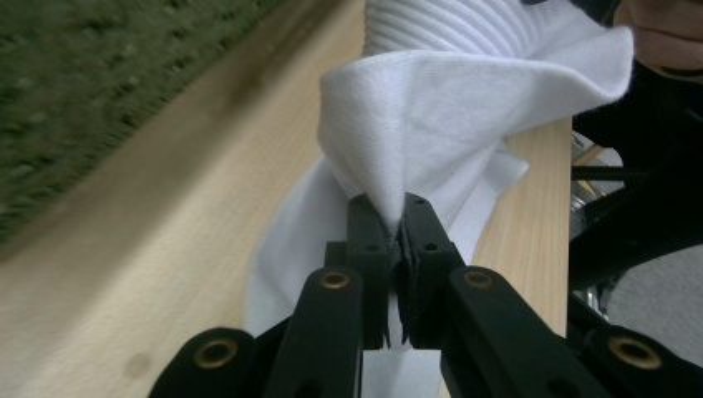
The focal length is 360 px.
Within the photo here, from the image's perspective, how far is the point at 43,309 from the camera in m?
0.095

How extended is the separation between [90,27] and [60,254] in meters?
0.063

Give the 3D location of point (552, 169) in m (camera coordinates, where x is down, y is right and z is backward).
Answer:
(-0.017, 0.124, -0.219)

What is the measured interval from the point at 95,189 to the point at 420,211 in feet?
0.330

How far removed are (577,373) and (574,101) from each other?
76 mm

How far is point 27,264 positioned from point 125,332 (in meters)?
0.032

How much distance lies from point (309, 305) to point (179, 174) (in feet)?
0.285

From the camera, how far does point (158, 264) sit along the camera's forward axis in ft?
0.362

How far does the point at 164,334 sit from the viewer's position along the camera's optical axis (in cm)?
10.3

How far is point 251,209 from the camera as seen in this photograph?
13.0 centimetres

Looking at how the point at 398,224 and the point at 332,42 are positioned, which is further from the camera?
the point at 332,42

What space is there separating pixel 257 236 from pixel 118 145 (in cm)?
5.4

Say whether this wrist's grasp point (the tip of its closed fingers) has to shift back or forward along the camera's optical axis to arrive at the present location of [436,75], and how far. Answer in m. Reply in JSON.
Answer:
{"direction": "back", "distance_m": 0.024}

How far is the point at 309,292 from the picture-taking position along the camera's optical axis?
0.065 meters

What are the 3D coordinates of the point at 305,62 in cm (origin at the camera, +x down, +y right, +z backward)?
(-6.6, -2.2, -17.4)

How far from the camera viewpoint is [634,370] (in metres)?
0.050

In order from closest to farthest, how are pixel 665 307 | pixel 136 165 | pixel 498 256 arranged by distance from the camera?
pixel 136 165
pixel 498 256
pixel 665 307

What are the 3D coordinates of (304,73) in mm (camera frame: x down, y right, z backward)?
(-59, -22, -171)

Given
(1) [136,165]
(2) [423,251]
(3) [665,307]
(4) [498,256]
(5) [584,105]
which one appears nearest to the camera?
(2) [423,251]

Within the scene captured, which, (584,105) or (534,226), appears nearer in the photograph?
(584,105)

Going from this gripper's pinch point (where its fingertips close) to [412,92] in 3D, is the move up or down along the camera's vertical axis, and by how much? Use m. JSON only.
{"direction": "up", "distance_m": 0.033}

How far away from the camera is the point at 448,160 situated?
0.107m

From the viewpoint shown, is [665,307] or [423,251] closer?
[423,251]

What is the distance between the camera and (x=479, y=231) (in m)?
0.170

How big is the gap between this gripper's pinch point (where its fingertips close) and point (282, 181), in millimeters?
48

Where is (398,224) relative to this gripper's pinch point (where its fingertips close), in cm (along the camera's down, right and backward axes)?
(0.0, 0.2, 1.8)

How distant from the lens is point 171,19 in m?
0.109
